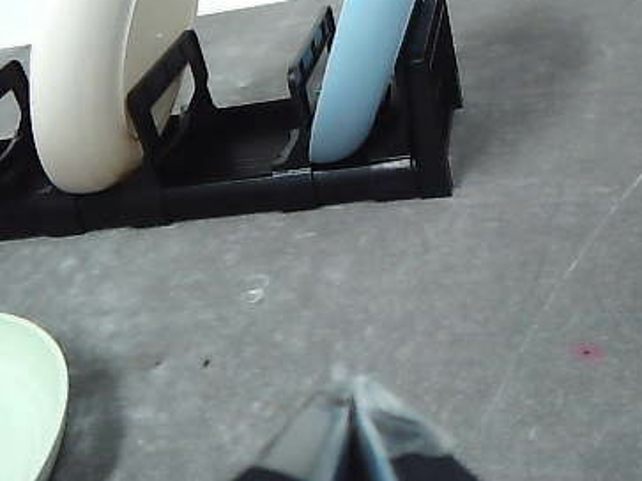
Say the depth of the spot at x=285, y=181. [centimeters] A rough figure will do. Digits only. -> 43
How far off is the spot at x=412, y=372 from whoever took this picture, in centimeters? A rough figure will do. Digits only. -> 31
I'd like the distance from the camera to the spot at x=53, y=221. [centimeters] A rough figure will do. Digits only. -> 48
